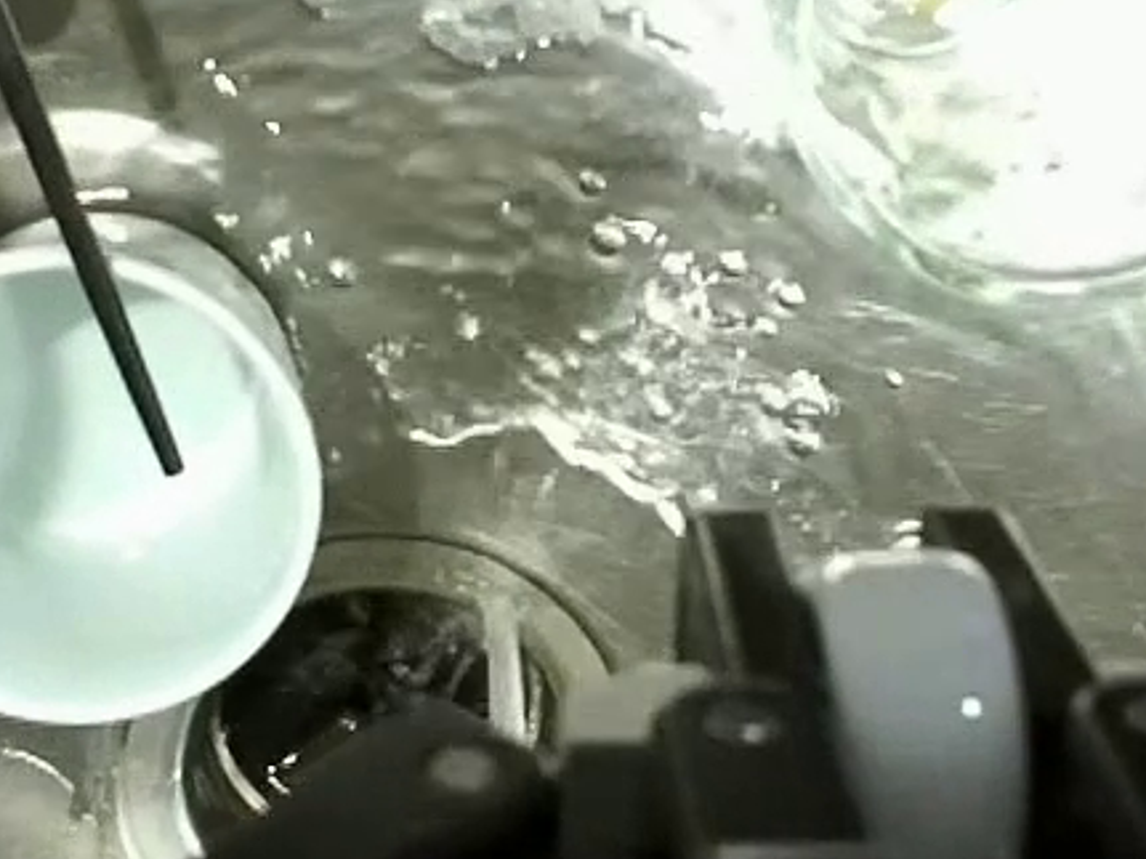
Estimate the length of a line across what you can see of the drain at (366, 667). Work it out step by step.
Actual size ≈ 10.2 cm
Endpoints: (122, 758), (550, 599)
Apparent size = √((550 - 122)² + (758 - 599)²) = 457 px
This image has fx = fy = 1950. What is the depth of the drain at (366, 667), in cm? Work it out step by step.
Distance from the camera = focal length · actual size / apparent size = 1950 · 10.2 / 457 = 43.5 cm
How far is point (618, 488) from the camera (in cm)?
42.2
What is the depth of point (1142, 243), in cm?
28.7
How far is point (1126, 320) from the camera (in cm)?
41.2
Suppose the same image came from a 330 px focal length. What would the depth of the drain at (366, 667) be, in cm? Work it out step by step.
Distance from the camera = focal length · actual size / apparent size = 330 · 10.2 / 457 = 7.4 cm
